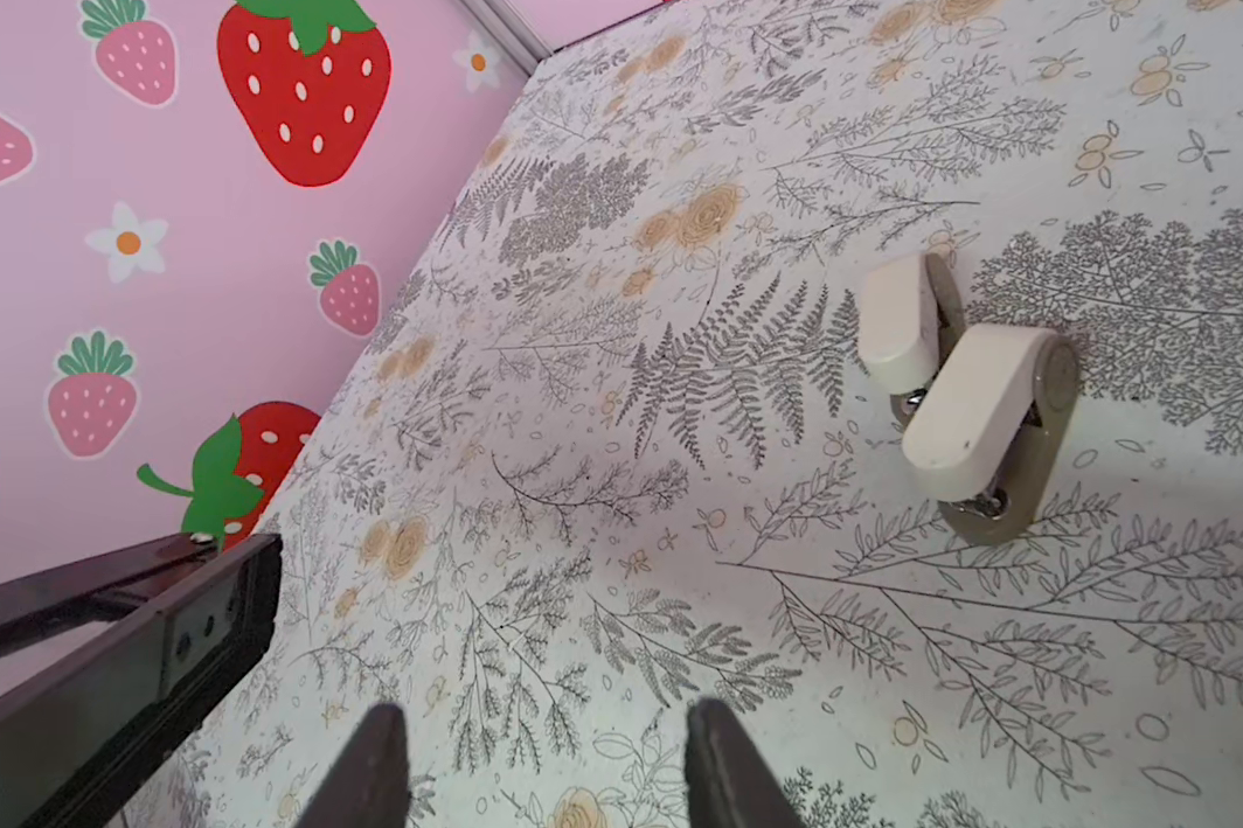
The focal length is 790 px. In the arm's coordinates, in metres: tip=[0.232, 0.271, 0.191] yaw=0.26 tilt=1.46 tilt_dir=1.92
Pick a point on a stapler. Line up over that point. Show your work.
Stapler: at (984, 384)
Spot straight below the gripper: below the image
Gap right in the image ≈ 0.062 m
Gap up in the image ≈ 0.135 m
Image right, in the arm's axes = (cos(yaw), sin(yaw)) = (cos(0.26), sin(0.26)) = (0.966, 0.257)
Image up, in the arm's axes = (-sin(yaw), cos(yaw)) = (-0.257, 0.966)
Move = gap right × image right + gap up × image up = 0.062 × (0.966, 0.257) + 0.135 × (-0.257, 0.966) = (0.025, 0.146) m
Target = tip + move = (0.232, 0.271) + (0.025, 0.146) = (0.257, 0.417) m
Distance to move = √(0.025² + 0.146²) = 0.148 m
Lined up before the move (within 0.02 m)? 0.148 ≥ 0.02, so no
